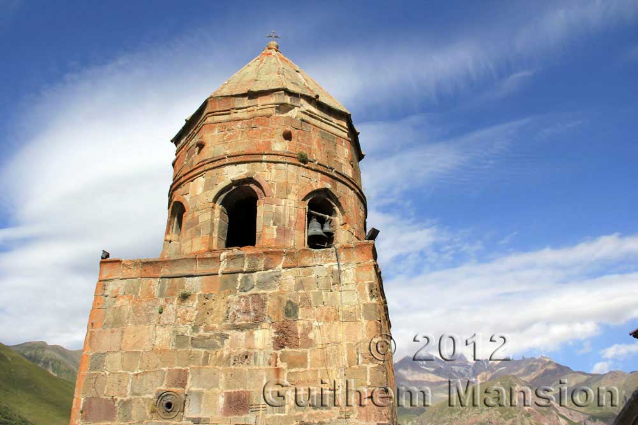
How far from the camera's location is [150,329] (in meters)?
6.74

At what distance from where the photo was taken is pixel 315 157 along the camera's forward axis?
8438mm

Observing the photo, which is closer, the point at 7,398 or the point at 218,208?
the point at 218,208

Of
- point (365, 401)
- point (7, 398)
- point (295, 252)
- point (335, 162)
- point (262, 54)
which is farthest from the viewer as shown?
point (7, 398)

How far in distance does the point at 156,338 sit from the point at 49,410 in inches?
1956

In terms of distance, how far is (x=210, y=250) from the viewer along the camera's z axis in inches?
297

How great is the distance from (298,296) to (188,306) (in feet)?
4.74

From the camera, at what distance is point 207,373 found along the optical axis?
634cm

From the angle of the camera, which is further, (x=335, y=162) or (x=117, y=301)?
(x=335, y=162)

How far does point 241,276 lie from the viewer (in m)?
6.88

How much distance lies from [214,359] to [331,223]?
2.81 m

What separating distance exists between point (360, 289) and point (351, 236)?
1697 millimetres

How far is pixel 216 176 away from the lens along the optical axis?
8.18m

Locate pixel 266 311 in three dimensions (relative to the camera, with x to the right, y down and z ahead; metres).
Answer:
(-0.66, 1.25, 6.61)

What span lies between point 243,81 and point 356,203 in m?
3.05

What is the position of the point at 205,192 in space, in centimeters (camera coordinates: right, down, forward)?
(-176, -31, 812)

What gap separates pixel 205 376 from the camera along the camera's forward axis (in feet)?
20.7

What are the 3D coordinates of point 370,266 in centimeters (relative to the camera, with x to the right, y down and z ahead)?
(64, 68, 660)

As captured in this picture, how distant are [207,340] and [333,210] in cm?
290

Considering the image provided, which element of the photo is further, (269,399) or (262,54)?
(262,54)

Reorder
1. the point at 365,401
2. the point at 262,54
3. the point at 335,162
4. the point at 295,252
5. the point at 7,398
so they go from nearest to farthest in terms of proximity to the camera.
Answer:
the point at 365,401
the point at 295,252
the point at 335,162
the point at 262,54
the point at 7,398

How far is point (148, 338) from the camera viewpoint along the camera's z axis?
21.9ft

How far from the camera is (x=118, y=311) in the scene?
22.7 feet
